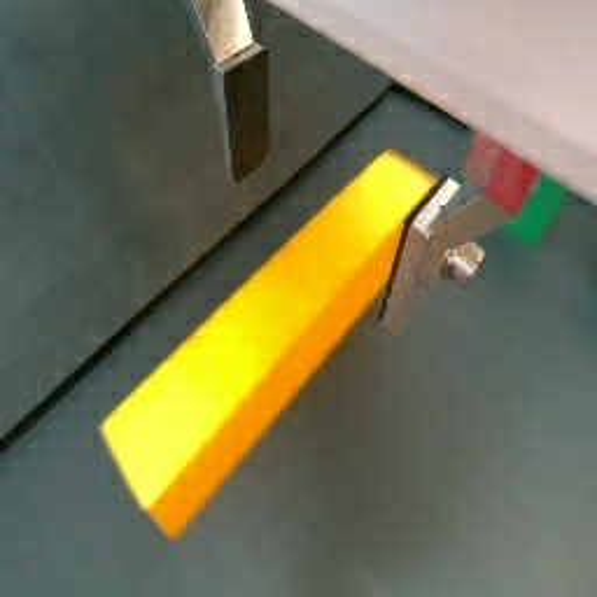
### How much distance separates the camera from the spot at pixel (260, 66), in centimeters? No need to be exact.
13

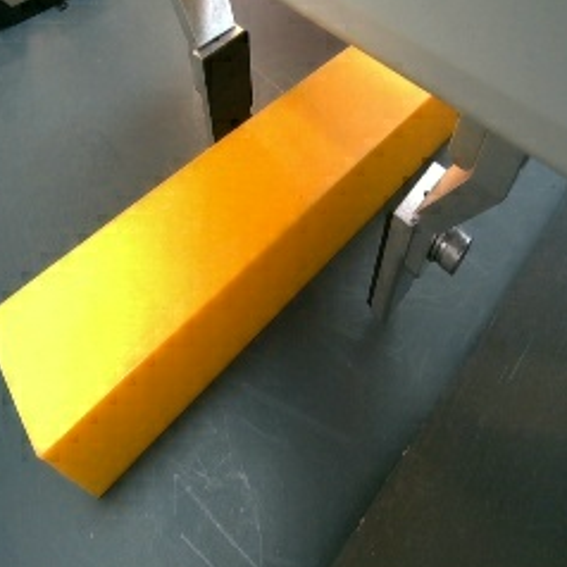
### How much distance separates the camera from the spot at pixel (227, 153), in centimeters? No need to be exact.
13

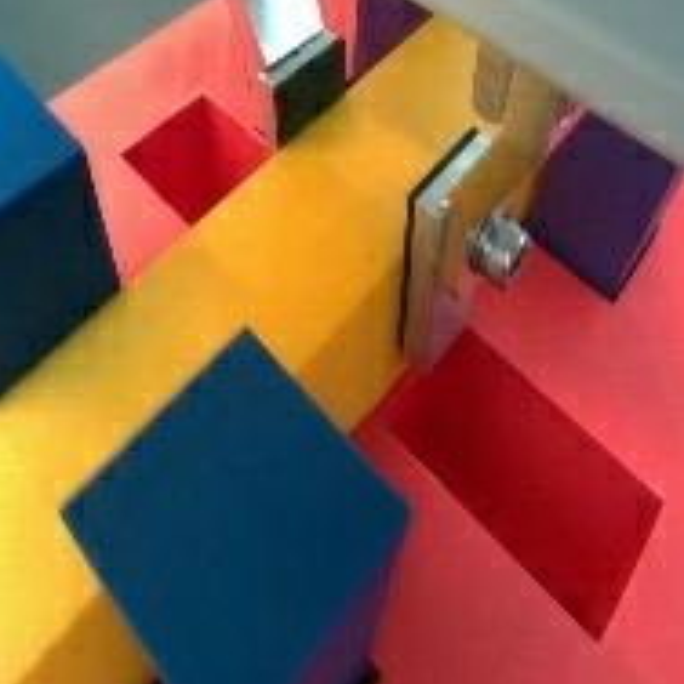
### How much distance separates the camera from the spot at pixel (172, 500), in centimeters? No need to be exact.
6

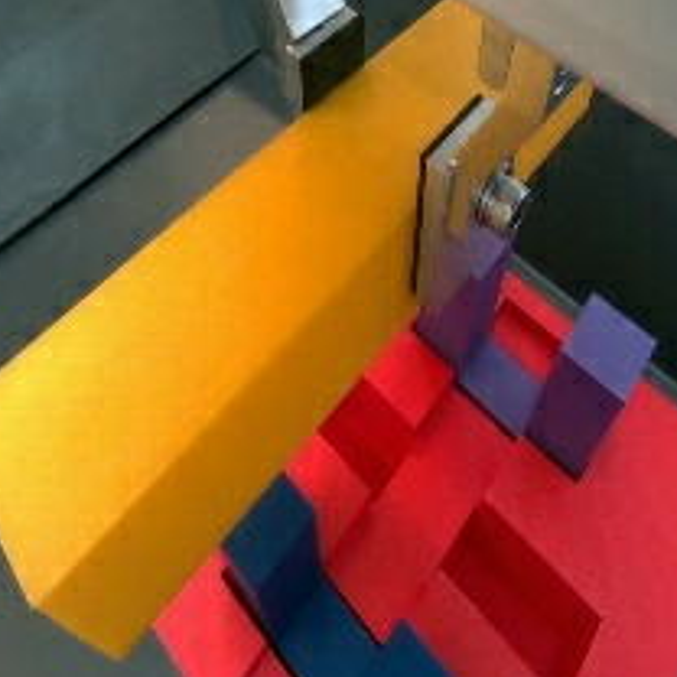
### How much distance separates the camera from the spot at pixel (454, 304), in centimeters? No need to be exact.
25

